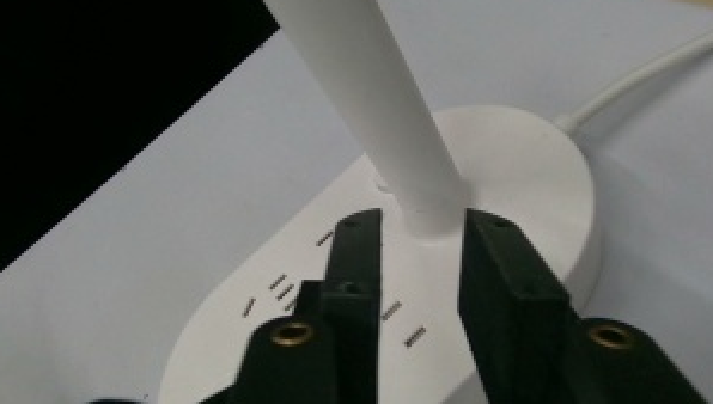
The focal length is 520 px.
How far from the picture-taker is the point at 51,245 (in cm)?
35.4

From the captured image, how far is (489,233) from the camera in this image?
3.67 inches

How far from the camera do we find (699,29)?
0.219 metres

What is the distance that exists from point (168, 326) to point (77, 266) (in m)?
0.105

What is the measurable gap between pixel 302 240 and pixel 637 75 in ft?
0.499

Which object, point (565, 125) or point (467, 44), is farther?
point (467, 44)

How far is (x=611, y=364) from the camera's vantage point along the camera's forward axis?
0.063 meters

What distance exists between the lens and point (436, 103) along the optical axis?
266mm

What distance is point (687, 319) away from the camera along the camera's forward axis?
15.9 centimetres

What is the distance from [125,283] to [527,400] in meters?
0.270

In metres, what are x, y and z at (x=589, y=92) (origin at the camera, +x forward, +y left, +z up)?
(0.227, -0.103, 0.048)

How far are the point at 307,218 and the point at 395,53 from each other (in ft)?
0.332

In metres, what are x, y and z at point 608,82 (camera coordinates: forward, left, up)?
(0.225, -0.111, 0.052)

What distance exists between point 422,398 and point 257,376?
0.338ft

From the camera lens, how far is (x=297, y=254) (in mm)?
206

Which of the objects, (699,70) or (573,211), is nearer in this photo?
(573,211)

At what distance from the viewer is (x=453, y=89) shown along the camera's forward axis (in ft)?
0.876

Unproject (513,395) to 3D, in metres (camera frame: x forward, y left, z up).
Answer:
(0.075, -0.023, -0.029)

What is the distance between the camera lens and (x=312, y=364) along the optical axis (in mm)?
65

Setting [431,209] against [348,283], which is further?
[431,209]

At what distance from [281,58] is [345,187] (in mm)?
174

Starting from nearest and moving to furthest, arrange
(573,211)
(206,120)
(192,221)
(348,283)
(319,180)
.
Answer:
(348,283), (573,211), (319,180), (192,221), (206,120)

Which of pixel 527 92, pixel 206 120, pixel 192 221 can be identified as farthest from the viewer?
pixel 206 120
